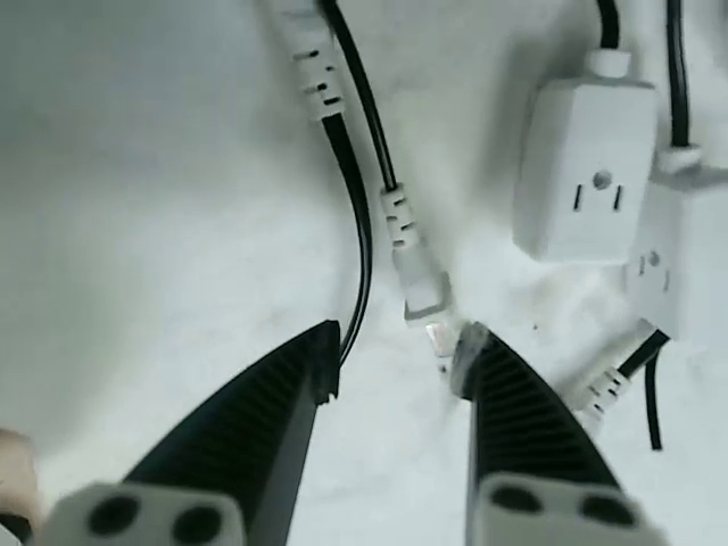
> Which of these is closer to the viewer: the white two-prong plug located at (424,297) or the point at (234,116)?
the point at (234,116)
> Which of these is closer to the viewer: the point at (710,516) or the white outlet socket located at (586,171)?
the white outlet socket located at (586,171)
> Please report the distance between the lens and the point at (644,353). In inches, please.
7.1 inches
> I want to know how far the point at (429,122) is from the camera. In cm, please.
14.3 centimetres
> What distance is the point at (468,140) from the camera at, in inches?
5.8 inches
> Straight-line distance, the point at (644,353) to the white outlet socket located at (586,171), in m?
0.080 metres
